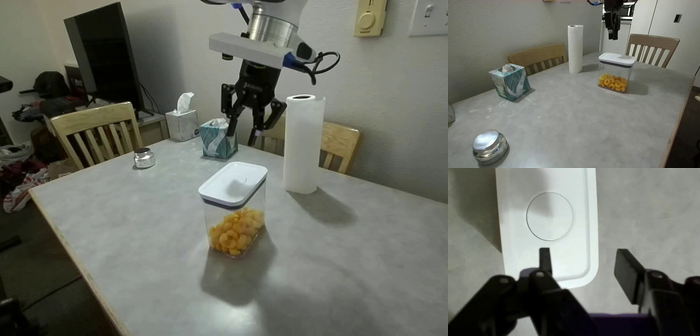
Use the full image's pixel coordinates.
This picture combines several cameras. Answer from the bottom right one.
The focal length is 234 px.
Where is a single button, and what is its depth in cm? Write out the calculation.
Location: (549, 216)
Endpoints: (549, 192), (549, 241)
Span in the image = 241 - 192 = 49 px
Real span ≈ 5.0 cm
Depth = focal length × real span / span in the image = 234 × 5.0 / 49 = 23.9 cm
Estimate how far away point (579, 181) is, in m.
0.243
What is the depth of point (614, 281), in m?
0.453
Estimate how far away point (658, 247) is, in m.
0.468
